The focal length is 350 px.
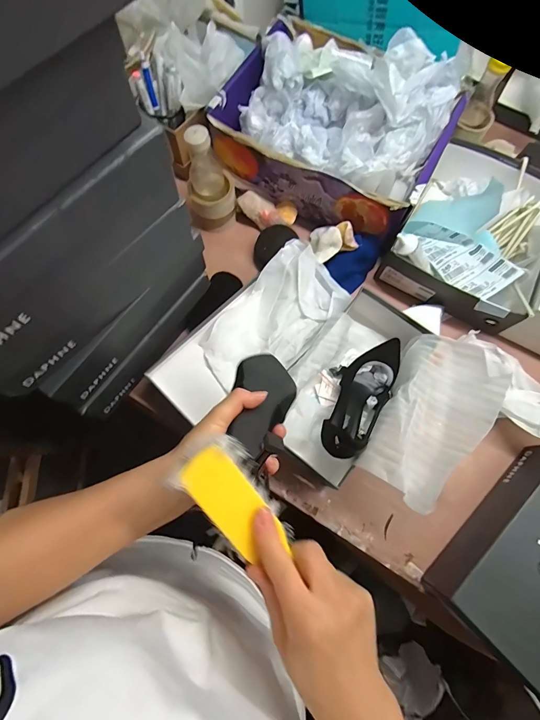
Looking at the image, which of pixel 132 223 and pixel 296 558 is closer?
pixel 296 558

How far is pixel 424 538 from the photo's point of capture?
1.870ft

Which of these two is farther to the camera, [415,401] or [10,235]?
[415,401]

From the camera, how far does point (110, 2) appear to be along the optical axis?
22.4 centimetres

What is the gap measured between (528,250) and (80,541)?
82.6 cm

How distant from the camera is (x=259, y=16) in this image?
785mm

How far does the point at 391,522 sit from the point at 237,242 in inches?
23.48

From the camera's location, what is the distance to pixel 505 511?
1.691 ft

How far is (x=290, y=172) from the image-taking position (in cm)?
63.4

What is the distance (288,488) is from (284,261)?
394mm

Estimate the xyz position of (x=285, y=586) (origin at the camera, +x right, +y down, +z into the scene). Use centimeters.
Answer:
(1.1, 15.9, 24.7)

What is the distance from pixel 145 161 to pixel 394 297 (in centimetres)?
51.3

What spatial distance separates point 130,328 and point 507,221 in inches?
27.96

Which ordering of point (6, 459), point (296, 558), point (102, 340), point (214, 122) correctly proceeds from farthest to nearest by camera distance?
point (6, 459), point (214, 122), point (102, 340), point (296, 558)

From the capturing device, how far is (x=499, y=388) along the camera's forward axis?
0.484m

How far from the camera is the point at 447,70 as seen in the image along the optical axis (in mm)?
580

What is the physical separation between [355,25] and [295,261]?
0.472 meters

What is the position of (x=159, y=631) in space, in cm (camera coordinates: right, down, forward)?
(-8.2, 20.3, 26.2)

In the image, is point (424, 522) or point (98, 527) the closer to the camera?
point (98, 527)

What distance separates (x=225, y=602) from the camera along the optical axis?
1.217ft

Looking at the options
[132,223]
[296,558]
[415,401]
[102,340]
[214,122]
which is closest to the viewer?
[296,558]

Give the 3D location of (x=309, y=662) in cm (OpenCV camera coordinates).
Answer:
(2.7, 20.6, 23.9)

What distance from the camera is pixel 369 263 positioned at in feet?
2.234
